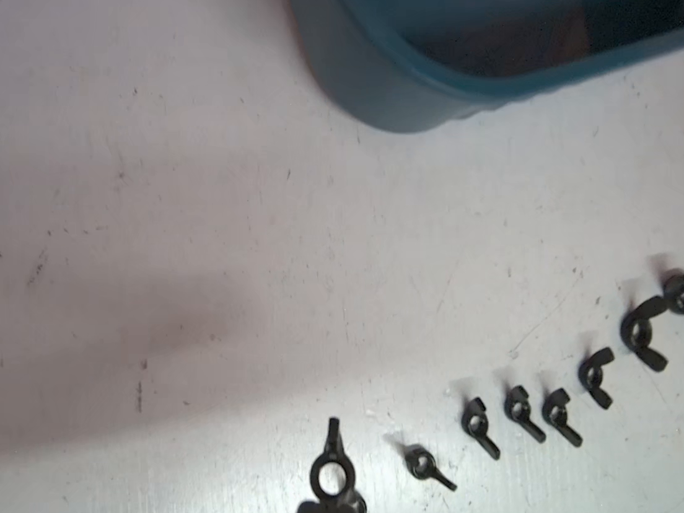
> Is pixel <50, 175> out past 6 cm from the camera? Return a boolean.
true
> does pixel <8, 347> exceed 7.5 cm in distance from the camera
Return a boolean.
true
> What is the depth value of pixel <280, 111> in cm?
roughly 17.1 cm
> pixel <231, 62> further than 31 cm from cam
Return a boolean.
false
